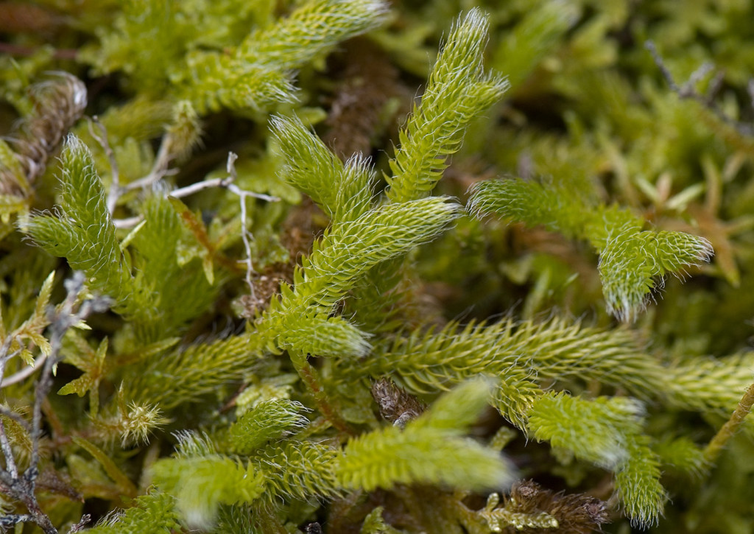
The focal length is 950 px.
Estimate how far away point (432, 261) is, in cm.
18.3
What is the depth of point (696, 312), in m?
0.189
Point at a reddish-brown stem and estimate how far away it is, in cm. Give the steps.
Position in the image: (320, 396)
Edge pixels: (296, 358), (351, 434)
Apparent span = √((351 − 296)² + (434 − 358)²) = 94 px
True span ≈ 1.5 cm
Depth = focal length × true span / apparent span = 950 × 1.5 / 94 = 15.2 cm
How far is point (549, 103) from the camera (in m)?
0.220
